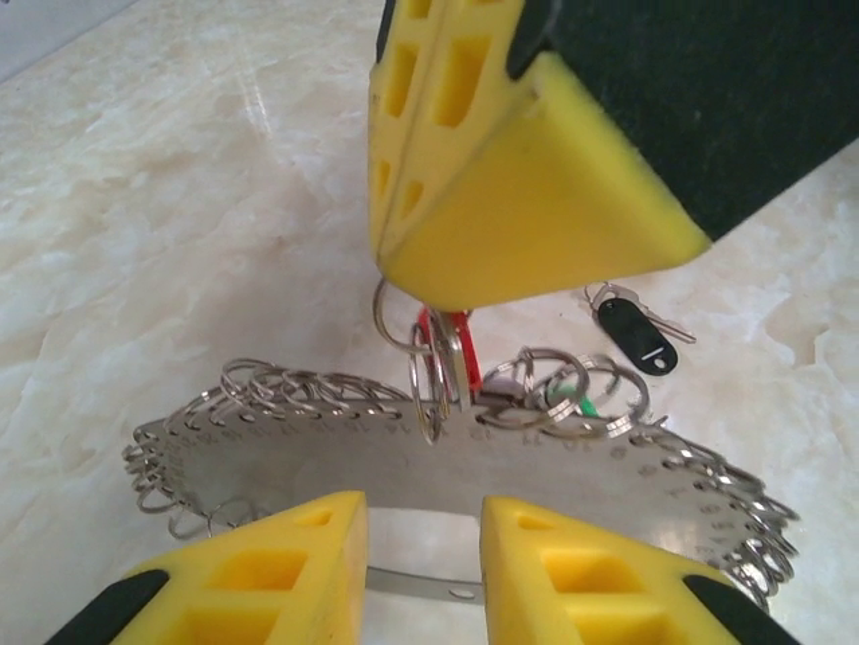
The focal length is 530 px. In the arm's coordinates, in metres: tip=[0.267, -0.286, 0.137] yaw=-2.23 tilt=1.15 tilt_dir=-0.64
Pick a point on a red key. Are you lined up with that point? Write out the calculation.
Red key: pixel (447, 343)
Spot straight below the gripper: (434, 644)
Gap right in the picture ≈ 0.005 m
Gap up in the picture ≈ 0.023 m
Picture right, in the arm's axes = (cos(yaw), sin(yaw)) = (cos(-2.23), sin(-2.23)) = (-0.612, -0.790)
Picture up, in the arm's axes = (-sin(yaw), cos(yaw)) = (0.790, -0.612)
Move = gap right * picture right + gap up * picture up = 0.005 * (-0.612, -0.790) + 0.023 * (0.790, -0.612) = (0.015, -0.018) m
Target = tip + move = (0.267, -0.286) + (0.015, -0.018) = (0.282, -0.304) m
Length of the move = sqrt(0.015^2 + (-0.018)^2) = 0.023 m
Lined up (within 0.02 m)? 0.023 >= 0.02, so no
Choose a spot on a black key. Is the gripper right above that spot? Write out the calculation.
Black key: pixel (635, 336)
Spot straight below the gripper: (434, 644)
Gap right in the picture ≈ 0.102 m
Gap up in the picture ≈ 0.132 m
Picture right, in the arm's axes = (cos(yaw), sin(yaw)) = (cos(-2.23), sin(-2.23)) = (-0.612, -0.790)
Picture up, in the arm's axes = (-sin(yaw), cos(yaw)) = (0.790, -0.612)
Move = gap right * picture right + gap up * picture up = 0.102 * (-0.612, -0.790) + 0.132 * (0.790, -0.612) = (0.042, -0.161) m
Target = tip + move = (0.267, -0.286) + (0.042, -0.161) = (0.309, -0.447) m
Length of the move = sqrt(0.042^2 + (-0.161)^2) = 0.166 m
Lined up (within 0.02 m)? 0.166 >= 0.02, so no
